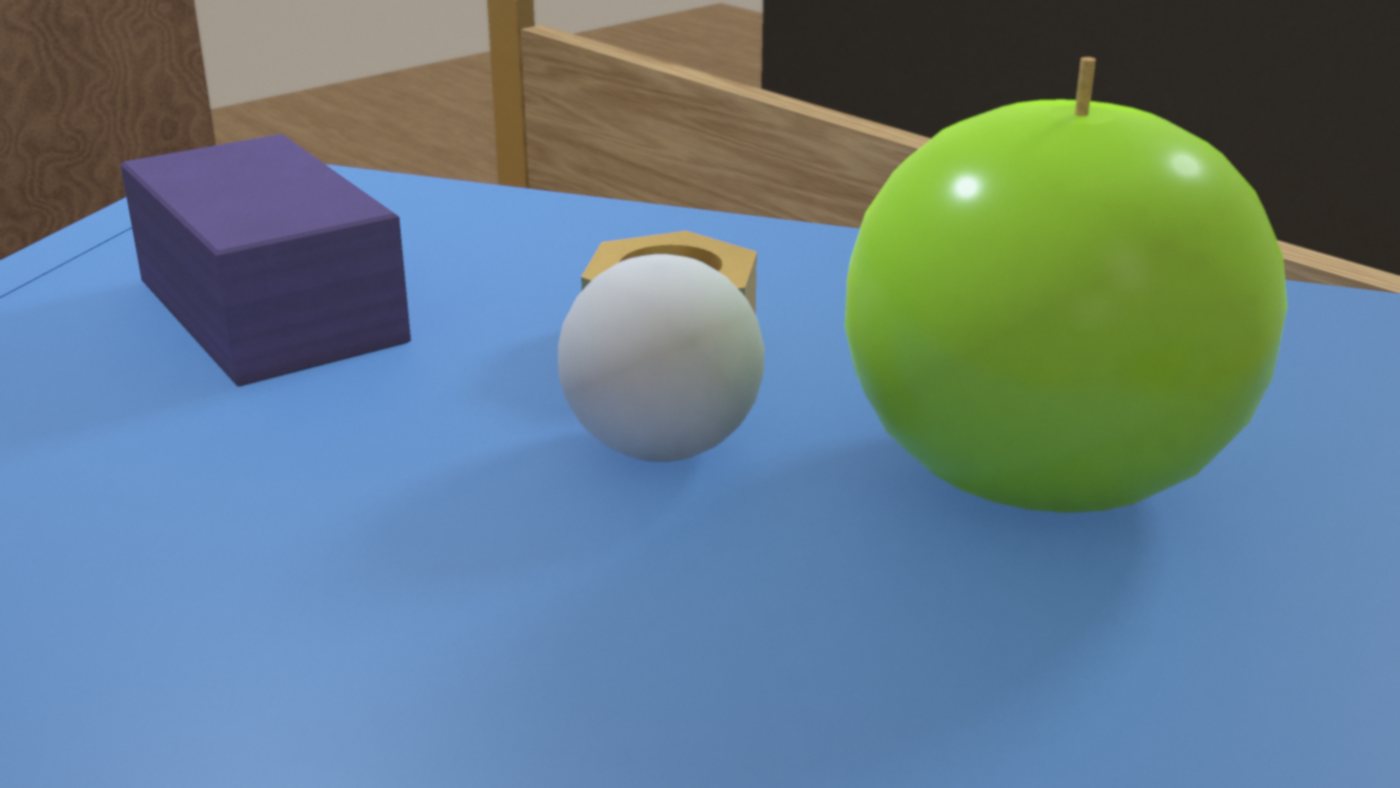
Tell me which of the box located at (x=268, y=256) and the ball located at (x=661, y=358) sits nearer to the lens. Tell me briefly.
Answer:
Should be the ball.
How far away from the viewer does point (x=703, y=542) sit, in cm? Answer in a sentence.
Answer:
Its depth is about 28.7 centimetres.
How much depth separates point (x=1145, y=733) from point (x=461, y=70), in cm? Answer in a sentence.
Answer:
The gap is 548.9 centimetres.
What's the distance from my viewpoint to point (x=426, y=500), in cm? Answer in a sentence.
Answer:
The camera is 30.1 centimetres from point (x=426, y=500).
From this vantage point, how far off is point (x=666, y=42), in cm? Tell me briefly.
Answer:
611.1 centimetres.
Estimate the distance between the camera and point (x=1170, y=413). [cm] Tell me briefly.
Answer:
25.9 centimetres, roughly.
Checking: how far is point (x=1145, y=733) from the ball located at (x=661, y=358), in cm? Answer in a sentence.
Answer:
It's about 11.1 centimetres.
